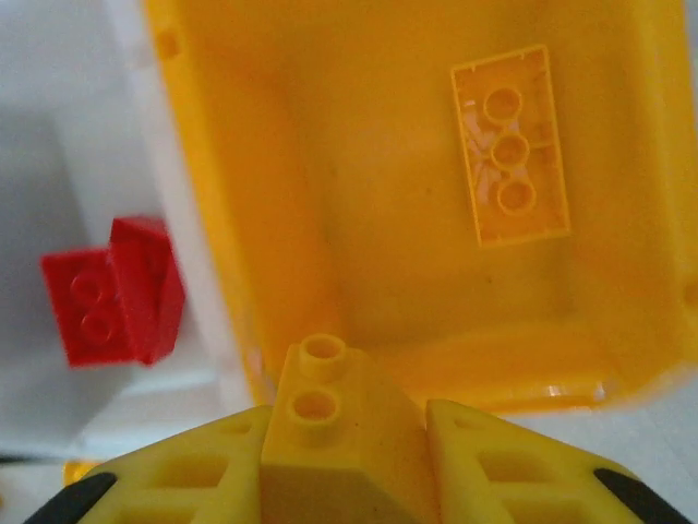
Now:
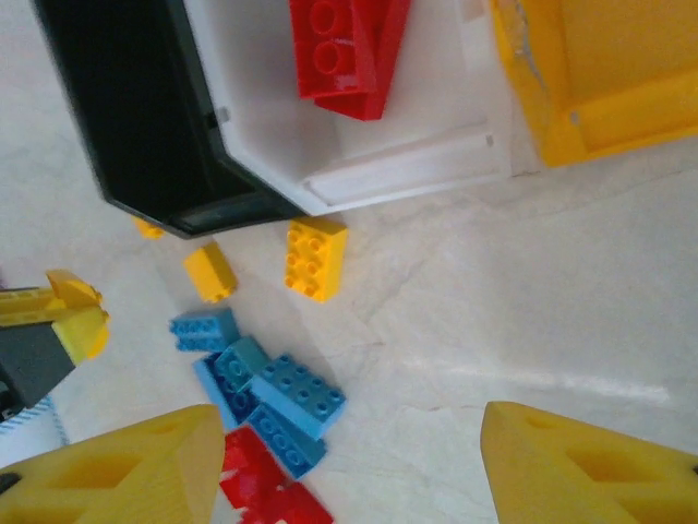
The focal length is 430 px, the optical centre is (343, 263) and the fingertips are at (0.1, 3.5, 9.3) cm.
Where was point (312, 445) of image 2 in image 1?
out of view
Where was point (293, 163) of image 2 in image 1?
[63, 421]
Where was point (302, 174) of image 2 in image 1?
[76, 424]
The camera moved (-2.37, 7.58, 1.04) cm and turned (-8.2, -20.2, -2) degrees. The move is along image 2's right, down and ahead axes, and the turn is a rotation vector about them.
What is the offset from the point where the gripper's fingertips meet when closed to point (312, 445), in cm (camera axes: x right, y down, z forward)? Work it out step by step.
Match in image 1: out of view, so can't triangulate
Depth ≈ 33.4 cm
Right of the camera ≈ -2.5 cm
Down from the camera ≈ 14.3 cm
From the fingertips = (right, down, depth) - fingertips = (-2.5, 14.3, 33.4) - (0.1, 3.5, 9.3) = (-2.6, 10.8, 24.1) cm
Between the fingers? no
